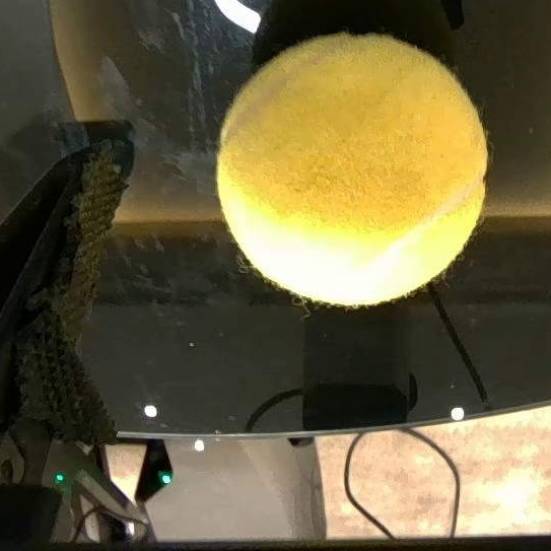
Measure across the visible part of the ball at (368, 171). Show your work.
Actual size ≈ 6.0 cm
Edge pixels: (217, 159), (484, 181)
Size in pixels = √((484 − 217)² + (181 − 159)²) = 268 px
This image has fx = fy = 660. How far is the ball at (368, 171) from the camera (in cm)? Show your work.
Distance = focal length × actual size / size in pixels = 660 × 6.0 / 268 = 14.8 cm
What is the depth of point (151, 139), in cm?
20.2
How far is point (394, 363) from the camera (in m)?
0.26
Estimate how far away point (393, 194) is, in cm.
13.5
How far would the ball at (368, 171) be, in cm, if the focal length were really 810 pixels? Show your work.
Distance = focal length × actual size / size in pixels = 810 × 6.0 / 268 = 18.1 cm
